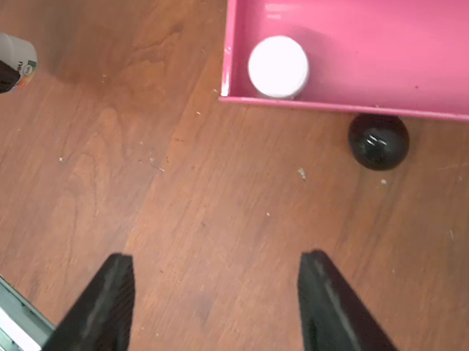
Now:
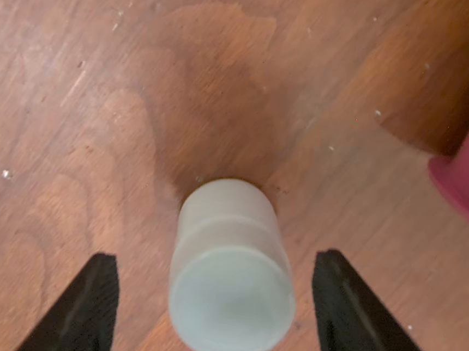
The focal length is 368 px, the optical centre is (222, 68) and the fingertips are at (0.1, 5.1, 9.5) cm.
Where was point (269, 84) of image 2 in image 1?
[165, 90]
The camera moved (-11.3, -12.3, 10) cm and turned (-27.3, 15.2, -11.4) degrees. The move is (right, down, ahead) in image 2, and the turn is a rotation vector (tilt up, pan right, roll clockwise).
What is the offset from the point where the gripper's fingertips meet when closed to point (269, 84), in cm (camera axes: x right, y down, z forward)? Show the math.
In image 1: (165, 90)
Lens distortion: small
Corrected for the turn = (165, 90) rotated by (27.3, -15.2, 11.4) degrees = (61, -127)
Shift in y = -127 - 84 = -211 px
Pixels from centre = -127 - 68 = -195 px
Depth = (focal length * move down - pixels from centre * move ahead) / shift = (368 * (-12.3) - (-195) * 10) / (-211) = (-4526.4 - (-1950)) / (-211) = -2576.4 / (-211) = 12.2 cm
Right of the camera = (x - centre x) * depth / focal length = (269 - 222) * 12.2 / 368 = 1.6 cm
Down from the camera = (y - centre y) * depth / focal length = (84 - 68) * 12.2 / 368 = 0.5 cm
Offset = (right, down, depth) - fingertips = (1.6, 0.5, 12.2) - (0.1, 5.1, 9.5) = (1.5, -4.6, 2.7) cm
Is that point where the fingertips would close? no
